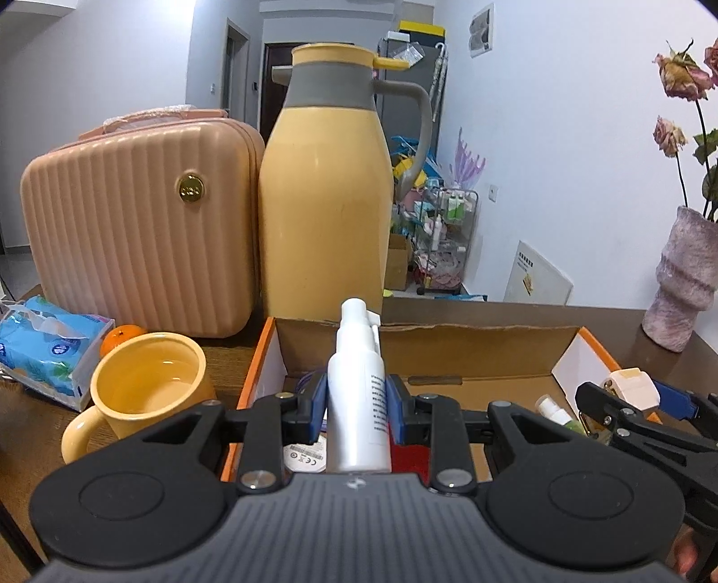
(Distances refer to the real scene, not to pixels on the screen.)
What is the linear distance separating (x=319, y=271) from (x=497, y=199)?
1546 millimetres

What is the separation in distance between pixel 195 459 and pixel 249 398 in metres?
0.149

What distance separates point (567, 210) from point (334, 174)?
1.094 metres

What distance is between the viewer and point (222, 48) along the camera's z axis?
2.275 meters

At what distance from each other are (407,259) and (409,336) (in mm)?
1776

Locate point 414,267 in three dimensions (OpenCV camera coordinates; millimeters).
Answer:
(374, -210, 2186)

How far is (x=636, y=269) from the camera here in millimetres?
693

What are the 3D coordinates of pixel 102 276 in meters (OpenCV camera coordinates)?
(-0.279, -0.025, 0.290)

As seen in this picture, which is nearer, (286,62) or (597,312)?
(597,312)

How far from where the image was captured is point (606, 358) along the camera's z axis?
0.865ft

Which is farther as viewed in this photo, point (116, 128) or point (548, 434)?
point (116, 128)

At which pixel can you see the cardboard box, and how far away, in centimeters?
(471, 350), 31.6 centimeters

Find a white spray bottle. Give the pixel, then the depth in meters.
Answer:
(358,395), 0.132 meters

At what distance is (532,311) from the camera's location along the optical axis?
475 millimetres

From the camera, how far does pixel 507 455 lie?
0.238 feet

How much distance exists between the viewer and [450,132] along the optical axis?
2260 millimetres

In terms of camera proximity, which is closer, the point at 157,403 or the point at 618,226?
the point at 157,403

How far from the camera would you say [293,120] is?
268 mm

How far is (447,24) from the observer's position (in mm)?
2067
